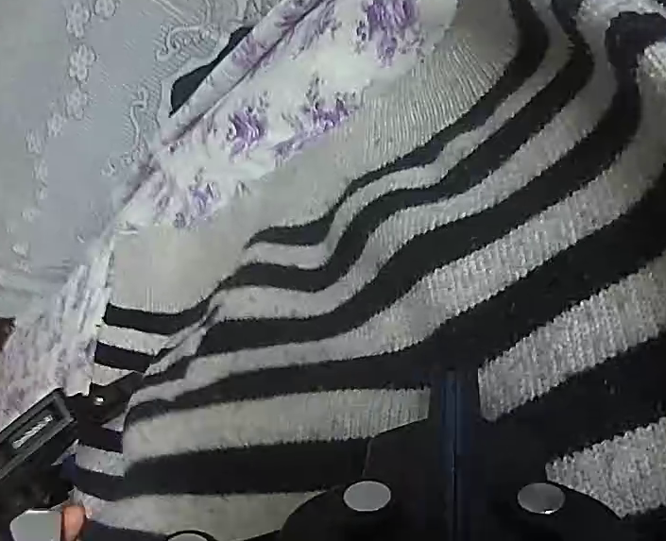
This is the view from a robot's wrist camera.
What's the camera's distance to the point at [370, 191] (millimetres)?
Roughly 191 millimetres from the viewpoint.
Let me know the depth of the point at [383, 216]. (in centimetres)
About 17.4 centimetres.
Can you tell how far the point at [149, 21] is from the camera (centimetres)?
The camera is 60.7 centimetres from the point at [149, 21].
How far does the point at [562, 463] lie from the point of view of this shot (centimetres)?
Around 9.3 centimetres.
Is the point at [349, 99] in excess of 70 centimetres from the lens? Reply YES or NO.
NO.
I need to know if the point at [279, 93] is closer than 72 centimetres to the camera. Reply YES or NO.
YES.
